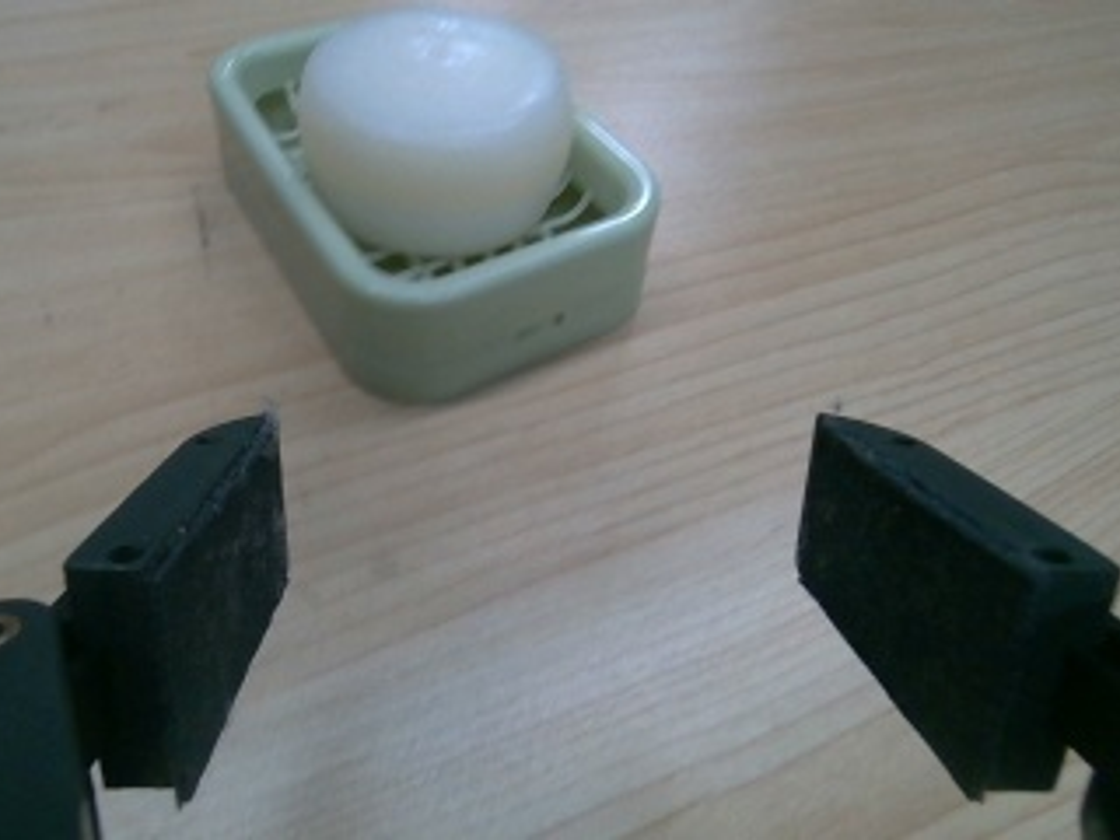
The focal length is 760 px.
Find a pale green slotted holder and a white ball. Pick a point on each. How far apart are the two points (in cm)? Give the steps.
Pale green slotted holder: pixel (432, 323), depth ≈ 16.4 cm
White ball: pixel (432, 99), depth ≈ 17.0 cm
Gap in the image plane ≈ 5.1 cm
Depth gap = 17.0 − 16.4 = 0.6 cm
Distance = √(gap in the image plane² + depth gap²) = √(5.1² + 0.6²) = 5.1 cm
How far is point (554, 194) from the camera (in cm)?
19.0
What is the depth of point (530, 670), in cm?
14.6
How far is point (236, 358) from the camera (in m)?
0.190
